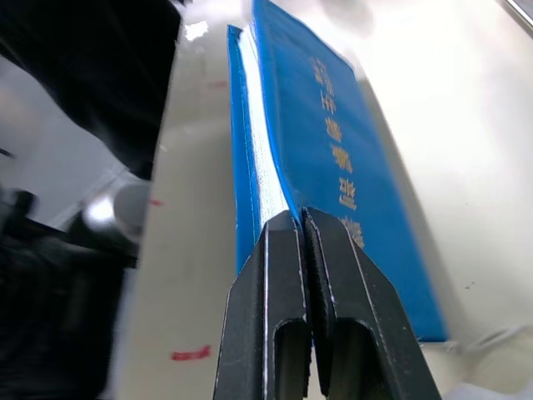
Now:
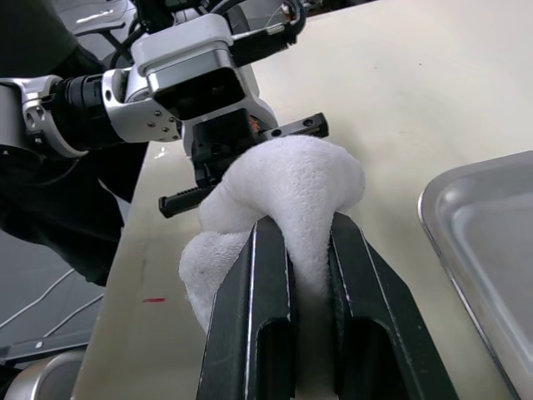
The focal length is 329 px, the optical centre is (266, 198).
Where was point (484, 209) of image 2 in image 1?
out of view
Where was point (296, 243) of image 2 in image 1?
moved
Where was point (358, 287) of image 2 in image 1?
on the gripper
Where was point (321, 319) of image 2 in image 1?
on the gripper
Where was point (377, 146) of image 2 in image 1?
out of view
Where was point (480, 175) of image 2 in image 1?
out of view
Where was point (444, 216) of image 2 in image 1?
out of view
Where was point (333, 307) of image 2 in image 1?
on the gripper
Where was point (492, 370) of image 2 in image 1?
out of view
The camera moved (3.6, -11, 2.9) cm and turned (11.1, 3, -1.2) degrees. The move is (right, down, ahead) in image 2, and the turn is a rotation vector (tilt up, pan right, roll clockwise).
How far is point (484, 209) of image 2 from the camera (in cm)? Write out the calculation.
Match in image 1: out of view, so can't triangulate
Depth by eye: about 22.3 cm
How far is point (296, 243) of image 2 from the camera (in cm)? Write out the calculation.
Match in image 1: it moved, so can't triangulate
Depth by eye: about 7.0 cm
